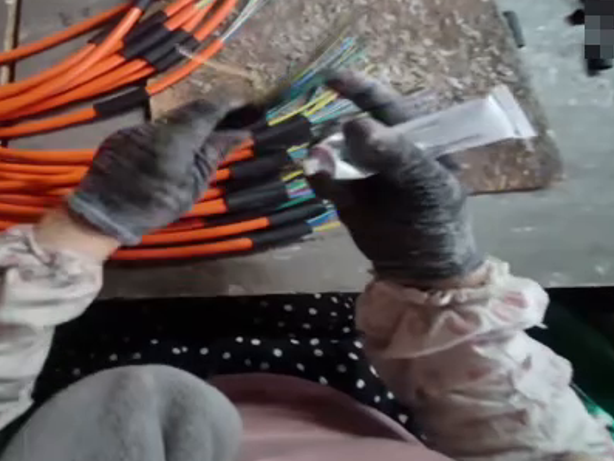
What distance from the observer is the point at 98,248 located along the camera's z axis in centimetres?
27.9

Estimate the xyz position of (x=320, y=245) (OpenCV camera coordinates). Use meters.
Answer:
(0.009, 0.014, 0.459)

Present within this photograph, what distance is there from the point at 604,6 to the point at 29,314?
0.69 metres

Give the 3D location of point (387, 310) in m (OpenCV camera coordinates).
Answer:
(0.045, 0.062, 0.346)

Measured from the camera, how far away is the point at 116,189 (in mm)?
266

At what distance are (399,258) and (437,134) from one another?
97 mm

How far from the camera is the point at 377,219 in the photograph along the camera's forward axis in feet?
0.98

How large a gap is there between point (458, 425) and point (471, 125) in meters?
0.25

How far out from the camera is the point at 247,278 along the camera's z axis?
0.43m

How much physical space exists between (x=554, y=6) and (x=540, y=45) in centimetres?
7.5

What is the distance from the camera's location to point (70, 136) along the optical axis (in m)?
0.40

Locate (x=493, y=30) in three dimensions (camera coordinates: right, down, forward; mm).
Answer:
(188, -270, 506)

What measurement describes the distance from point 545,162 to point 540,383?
26.3 cm

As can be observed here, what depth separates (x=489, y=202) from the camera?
1.661 feet

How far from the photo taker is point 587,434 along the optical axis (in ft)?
1.25

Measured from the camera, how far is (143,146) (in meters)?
0.26

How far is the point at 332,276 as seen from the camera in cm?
46.0
